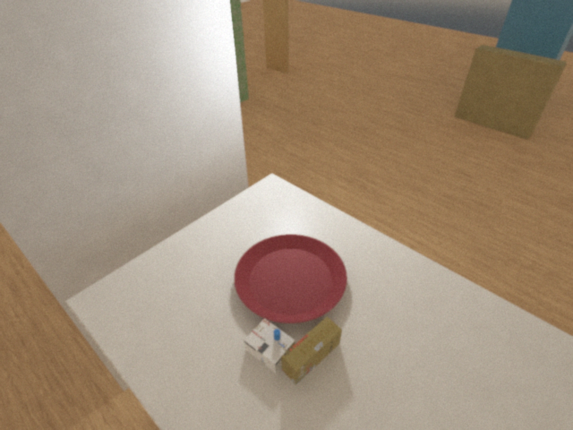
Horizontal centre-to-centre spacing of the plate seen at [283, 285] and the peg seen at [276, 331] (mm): 151
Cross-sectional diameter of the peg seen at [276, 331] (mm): 12
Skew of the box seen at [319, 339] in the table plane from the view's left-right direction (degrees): 42
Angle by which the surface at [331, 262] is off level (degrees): 35
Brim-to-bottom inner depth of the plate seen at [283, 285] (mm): 19
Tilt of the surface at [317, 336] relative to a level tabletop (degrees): 0
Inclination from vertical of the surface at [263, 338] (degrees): 90
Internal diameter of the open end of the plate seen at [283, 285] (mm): 226
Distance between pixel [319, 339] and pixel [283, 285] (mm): 167
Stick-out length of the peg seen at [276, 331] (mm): 19
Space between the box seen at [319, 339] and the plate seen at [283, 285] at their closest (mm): 18
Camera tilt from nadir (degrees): 48
